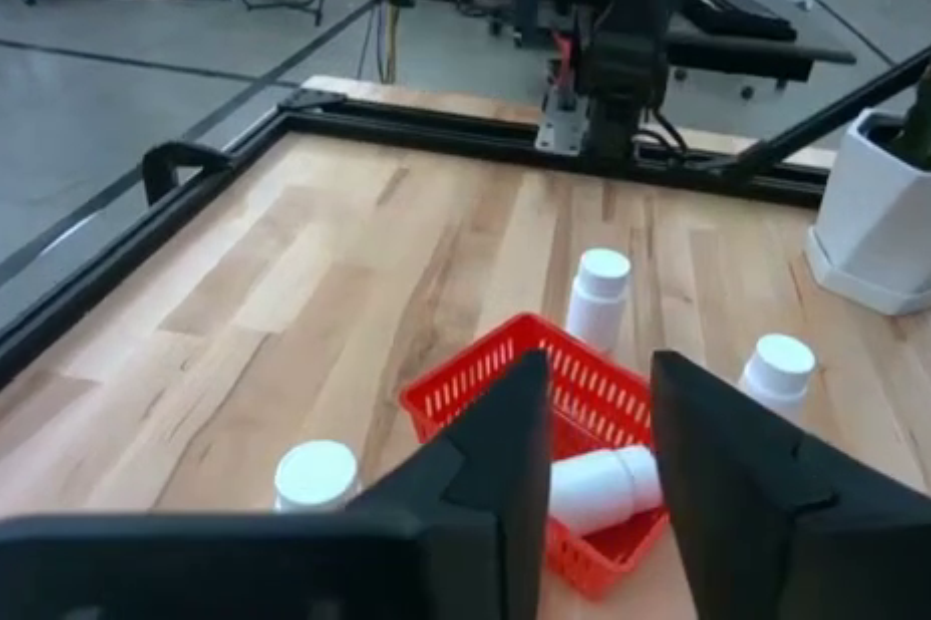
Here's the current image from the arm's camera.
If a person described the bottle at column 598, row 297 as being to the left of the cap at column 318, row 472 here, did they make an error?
Yes

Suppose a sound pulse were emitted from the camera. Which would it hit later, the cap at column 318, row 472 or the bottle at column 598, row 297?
The bottle

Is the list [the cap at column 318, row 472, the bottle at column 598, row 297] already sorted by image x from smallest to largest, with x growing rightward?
Yes

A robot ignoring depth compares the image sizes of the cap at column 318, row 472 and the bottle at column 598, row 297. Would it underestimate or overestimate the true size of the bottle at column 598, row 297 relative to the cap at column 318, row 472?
Underestimate

